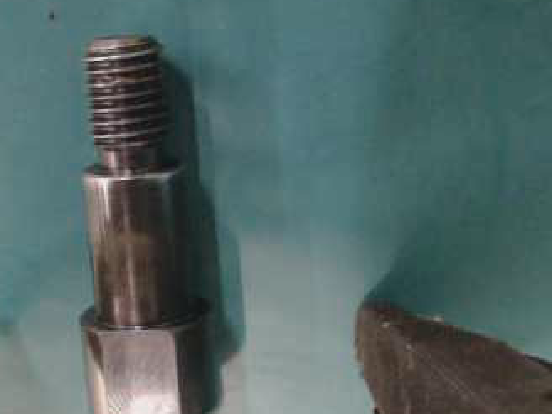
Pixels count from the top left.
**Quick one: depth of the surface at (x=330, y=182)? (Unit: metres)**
0.161 metres or so.

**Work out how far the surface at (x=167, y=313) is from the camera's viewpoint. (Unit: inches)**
6.2 inches, roughly.

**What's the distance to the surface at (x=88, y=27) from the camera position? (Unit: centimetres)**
The surface at (x=88, y=27) sits about 15.7 centimetres away.

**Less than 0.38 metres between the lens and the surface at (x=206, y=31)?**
yes

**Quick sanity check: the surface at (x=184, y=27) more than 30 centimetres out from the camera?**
no

